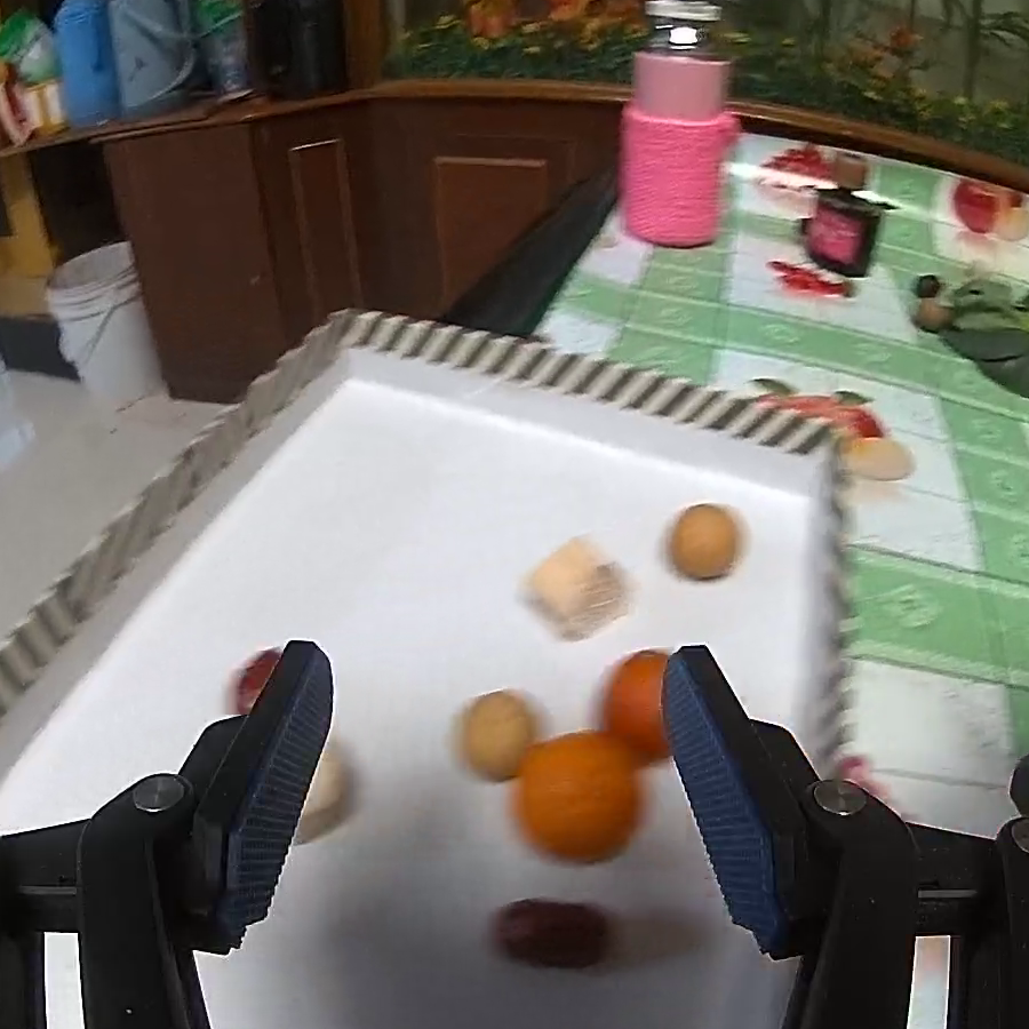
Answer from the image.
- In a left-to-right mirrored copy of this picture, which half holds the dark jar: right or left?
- left
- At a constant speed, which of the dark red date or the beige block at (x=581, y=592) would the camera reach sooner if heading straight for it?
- the dark red date
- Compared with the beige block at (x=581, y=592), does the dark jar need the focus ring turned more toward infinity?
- yes
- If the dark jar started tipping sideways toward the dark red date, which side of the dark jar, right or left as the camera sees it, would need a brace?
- left
